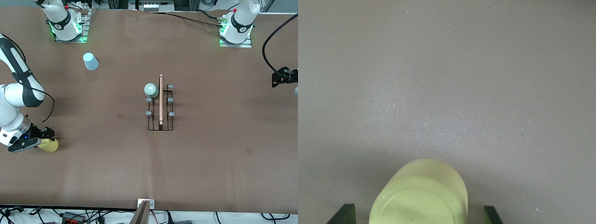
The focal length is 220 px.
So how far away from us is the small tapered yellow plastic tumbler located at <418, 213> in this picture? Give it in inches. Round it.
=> Looks like 5 inches.
